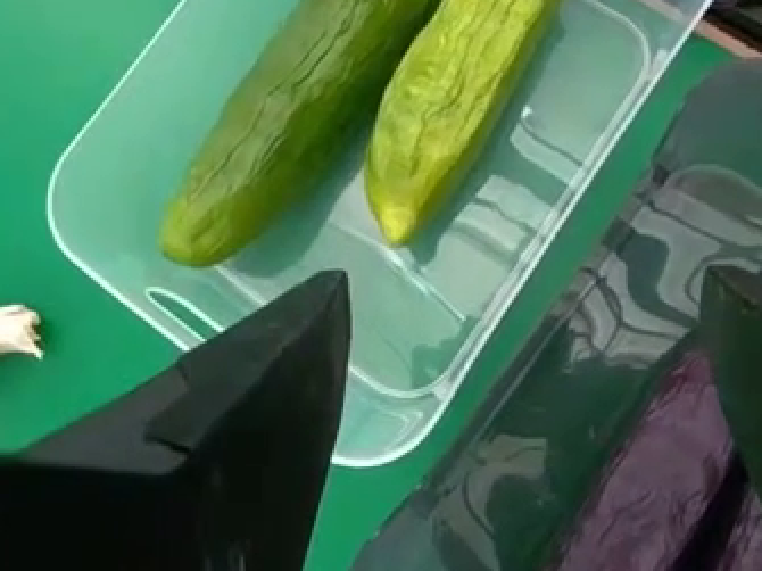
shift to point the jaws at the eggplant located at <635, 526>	Right 1.8 inches, down 4.5 inches.
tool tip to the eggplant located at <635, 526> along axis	2.7 inches.
